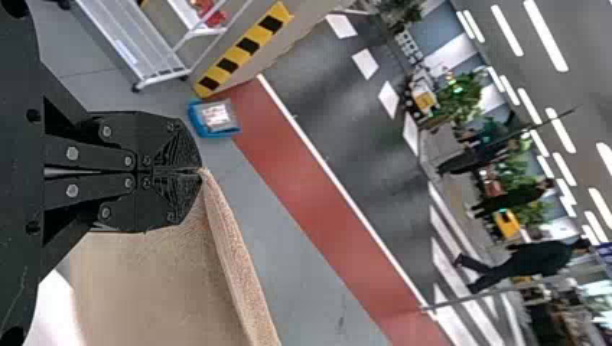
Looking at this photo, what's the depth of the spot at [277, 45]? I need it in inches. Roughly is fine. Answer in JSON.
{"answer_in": 85}

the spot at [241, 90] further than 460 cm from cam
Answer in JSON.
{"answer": false}

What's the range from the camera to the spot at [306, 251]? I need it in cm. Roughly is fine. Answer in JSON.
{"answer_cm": 215}

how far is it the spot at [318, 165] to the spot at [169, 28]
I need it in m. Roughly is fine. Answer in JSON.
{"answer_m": 1.60}

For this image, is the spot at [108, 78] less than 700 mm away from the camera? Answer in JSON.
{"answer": false}

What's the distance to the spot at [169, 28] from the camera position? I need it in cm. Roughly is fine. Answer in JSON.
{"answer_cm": 187}

